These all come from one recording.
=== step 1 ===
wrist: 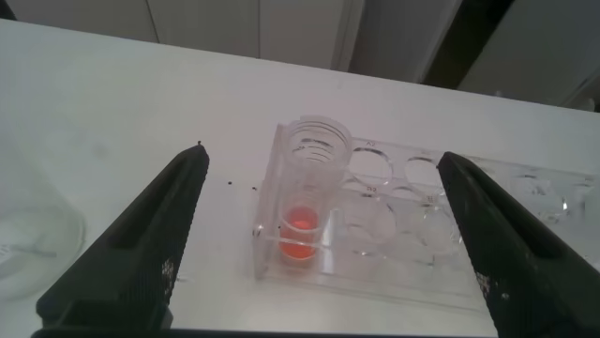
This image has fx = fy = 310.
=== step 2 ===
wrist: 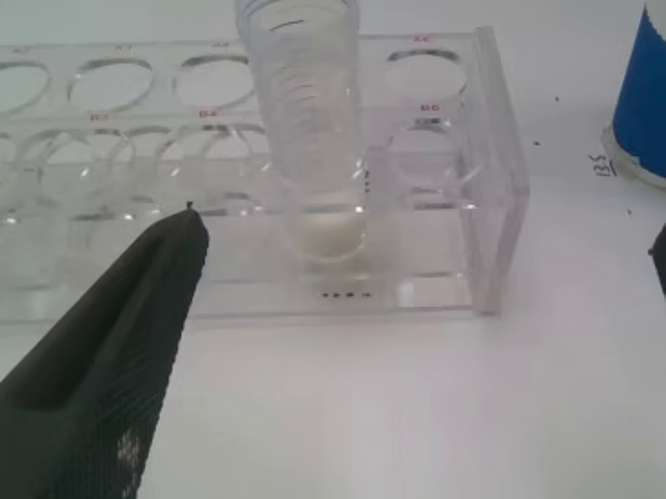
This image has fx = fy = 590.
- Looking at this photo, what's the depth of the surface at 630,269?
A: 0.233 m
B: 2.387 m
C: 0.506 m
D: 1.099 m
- A
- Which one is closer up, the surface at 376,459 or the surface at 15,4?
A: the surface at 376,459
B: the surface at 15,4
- A
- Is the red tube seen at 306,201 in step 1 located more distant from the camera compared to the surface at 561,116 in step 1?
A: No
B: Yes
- A
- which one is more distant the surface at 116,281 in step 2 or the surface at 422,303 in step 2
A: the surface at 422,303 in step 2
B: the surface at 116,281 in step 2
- A
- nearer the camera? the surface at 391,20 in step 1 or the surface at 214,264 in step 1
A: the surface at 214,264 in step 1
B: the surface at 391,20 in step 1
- A
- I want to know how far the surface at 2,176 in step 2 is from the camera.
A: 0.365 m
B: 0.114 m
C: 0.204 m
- C
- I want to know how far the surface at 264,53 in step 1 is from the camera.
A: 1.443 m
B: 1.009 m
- B
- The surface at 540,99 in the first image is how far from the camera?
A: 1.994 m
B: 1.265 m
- B
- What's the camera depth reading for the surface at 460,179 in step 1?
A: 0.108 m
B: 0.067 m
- A
